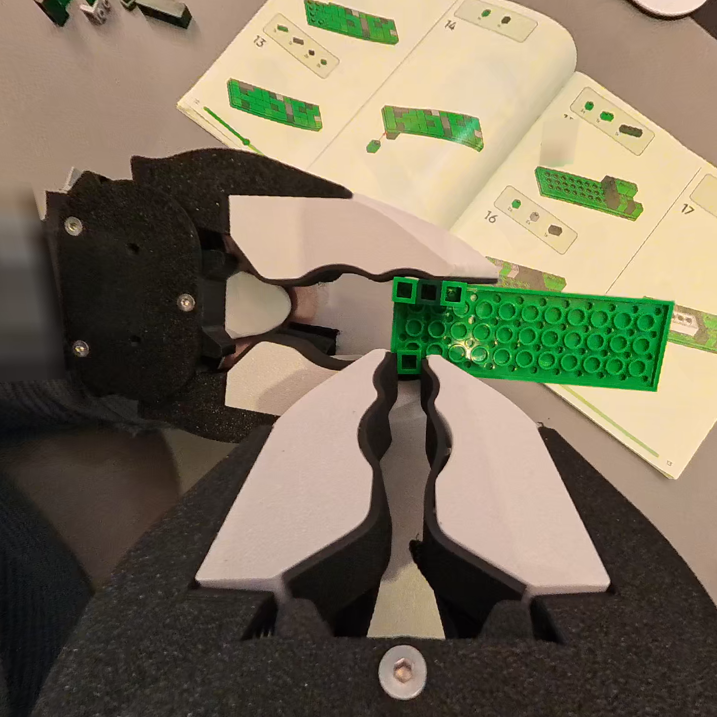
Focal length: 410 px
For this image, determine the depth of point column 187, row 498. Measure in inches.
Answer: 3.1
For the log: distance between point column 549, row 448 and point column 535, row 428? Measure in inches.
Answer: 0.3
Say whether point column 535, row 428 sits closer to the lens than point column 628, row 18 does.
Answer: yes
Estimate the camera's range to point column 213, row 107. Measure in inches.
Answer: 11.6
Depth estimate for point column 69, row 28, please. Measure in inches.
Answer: 12.6
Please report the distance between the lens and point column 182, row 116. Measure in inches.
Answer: 11.7
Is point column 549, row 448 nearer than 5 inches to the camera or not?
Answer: yes
